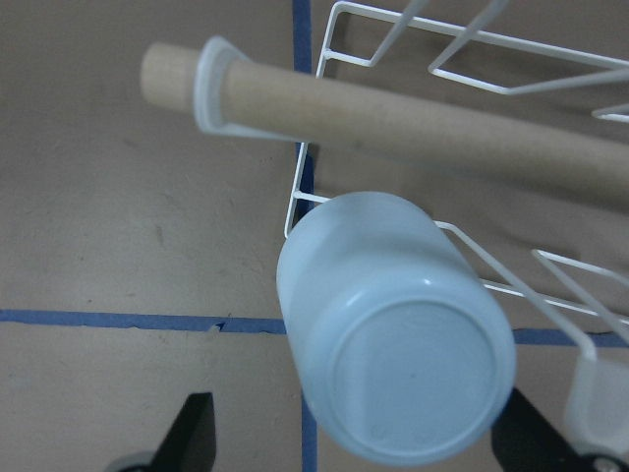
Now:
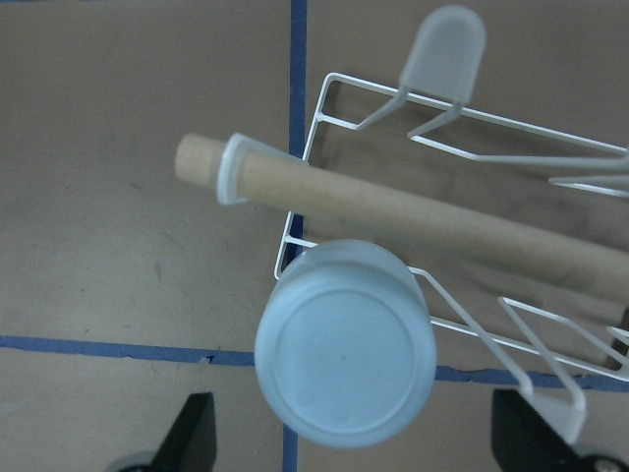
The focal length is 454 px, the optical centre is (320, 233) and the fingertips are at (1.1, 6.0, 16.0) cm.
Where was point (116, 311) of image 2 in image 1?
[118, 279]
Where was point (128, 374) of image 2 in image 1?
[135, 345]
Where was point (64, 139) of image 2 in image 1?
[50, 94]
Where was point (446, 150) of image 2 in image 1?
[472, 85]
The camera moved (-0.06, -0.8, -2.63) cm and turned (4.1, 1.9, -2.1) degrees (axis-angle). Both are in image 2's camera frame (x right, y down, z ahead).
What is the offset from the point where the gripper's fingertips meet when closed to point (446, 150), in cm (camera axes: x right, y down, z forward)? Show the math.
In image 1: (472, 85)
Lens distortion: small
Corrected for the turn = (472, 85) rotated by (-4.1, -1.9, 2.1) degrees = (457, 127)
Disparity in y = 127 − 150 = -23 px
Pixels from centre = 127 − 233 = -106 px
Depth = (focal length × move down − pixels from centre × move ahead) / disparity = (454 × (-0.8) − (-106) × (-2.63)) / (-23) = (-363.2 − 278.78) / (-23) = -641.98 / (-23) = 27.9 cm
Right of the camera = (x − centre x) × depth / focal length = (446 − 320) × 27.9 / 454 = 7.7 cm
Down from the camera = (y − centre y) × depth / focal length = (150 − 233) × 27.9 / 454 = -5.1 cm
From the fingertips = (right, down, depth) − fingertips = (7.7, -5.1, 27.9) − (1.1, 6.0, 16.0) = (6.6, -11.1, 11.9) cm
Between the fingers? no
